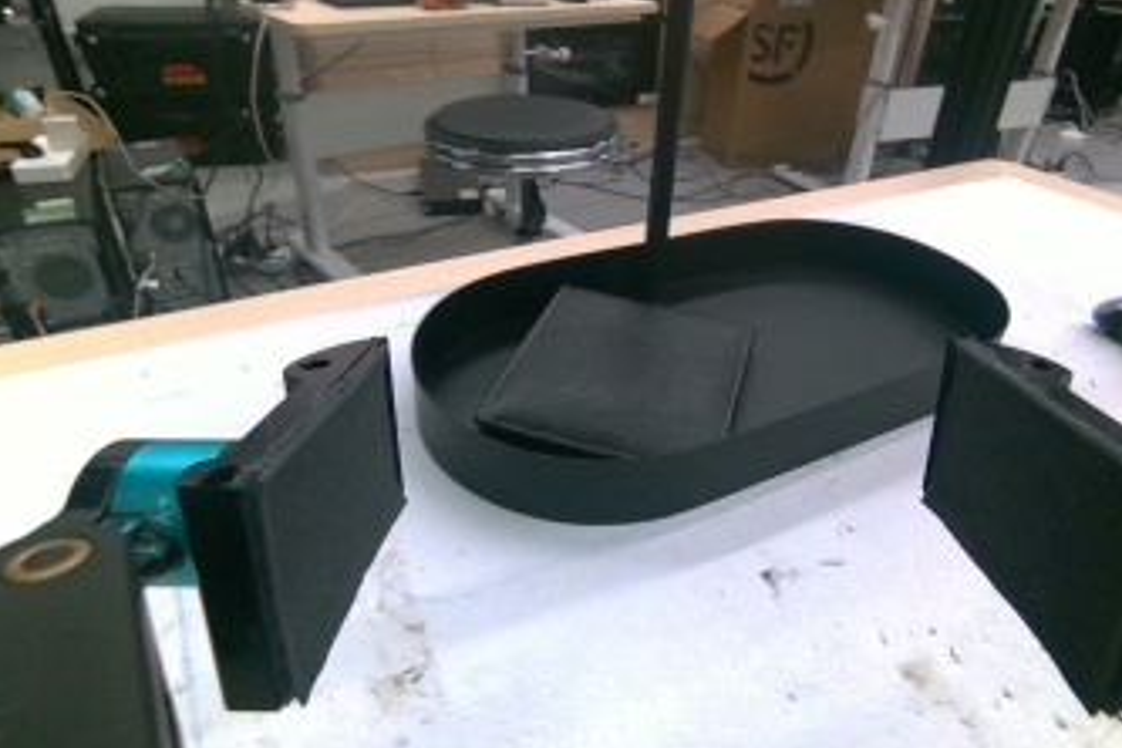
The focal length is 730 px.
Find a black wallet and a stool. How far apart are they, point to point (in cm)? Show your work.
Black wallet: at (621, 379), depth ≈ 31.8 cm
Stool: at (523, 136), depth ≈ 110.6 cm
Offset in the image plane ≈ 38.3 cm
Depth offset = 110.6 − 31.8 = 78.8 cm
Straight-line distance = √(offset in the image plane² + depth offset²) = √(38.3² + 78.8²) = 87.6 cm
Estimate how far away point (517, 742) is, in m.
0.194
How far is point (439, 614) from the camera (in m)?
0.227
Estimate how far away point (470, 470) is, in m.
0.267
